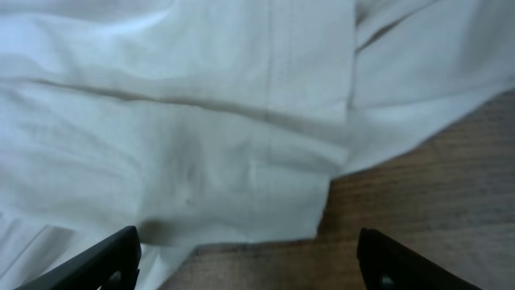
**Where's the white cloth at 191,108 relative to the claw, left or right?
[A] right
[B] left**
B

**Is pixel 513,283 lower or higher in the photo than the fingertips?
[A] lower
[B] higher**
A

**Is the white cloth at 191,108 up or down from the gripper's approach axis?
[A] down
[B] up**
B

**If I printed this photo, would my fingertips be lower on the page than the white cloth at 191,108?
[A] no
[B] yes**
B

